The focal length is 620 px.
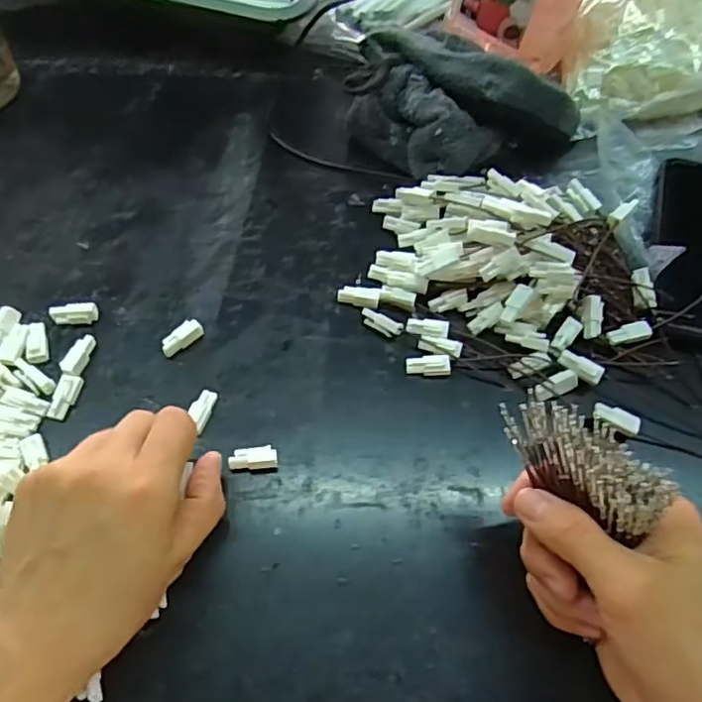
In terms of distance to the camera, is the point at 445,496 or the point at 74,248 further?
the point at 74,248

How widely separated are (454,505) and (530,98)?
0.907 feet

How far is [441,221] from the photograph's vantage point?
15.46 inches

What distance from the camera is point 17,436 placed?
324 millimetres

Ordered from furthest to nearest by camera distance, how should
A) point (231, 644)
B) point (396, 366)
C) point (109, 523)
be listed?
point (396, 366), point (231, 644), point (109, 523)

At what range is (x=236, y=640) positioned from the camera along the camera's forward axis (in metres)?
0.282

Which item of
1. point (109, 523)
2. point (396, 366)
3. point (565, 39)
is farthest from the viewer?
point (565, 39)

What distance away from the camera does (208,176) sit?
0.438 m

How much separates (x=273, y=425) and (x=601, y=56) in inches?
14.61

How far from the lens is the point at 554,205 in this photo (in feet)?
1.280

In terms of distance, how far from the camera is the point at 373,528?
31.2 centimetres

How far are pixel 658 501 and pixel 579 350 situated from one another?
0.147 m

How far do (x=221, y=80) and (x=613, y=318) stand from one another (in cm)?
34.7

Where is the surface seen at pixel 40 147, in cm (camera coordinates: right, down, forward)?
(-22.6, -14.8, 45.0)

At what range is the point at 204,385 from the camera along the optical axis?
35.2 centimetres

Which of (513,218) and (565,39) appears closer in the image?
(513,218)

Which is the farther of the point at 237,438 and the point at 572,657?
the point at 237,438

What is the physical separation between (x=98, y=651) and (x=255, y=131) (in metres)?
0.357

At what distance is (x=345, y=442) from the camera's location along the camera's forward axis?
33.7 cm

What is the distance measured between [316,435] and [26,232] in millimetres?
241

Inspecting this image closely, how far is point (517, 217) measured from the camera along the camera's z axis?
36.5 cm

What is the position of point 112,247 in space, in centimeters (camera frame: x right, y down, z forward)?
(-15.5, -6.7, 40.2)

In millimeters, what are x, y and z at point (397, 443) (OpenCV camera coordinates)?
(25, 51, 339)
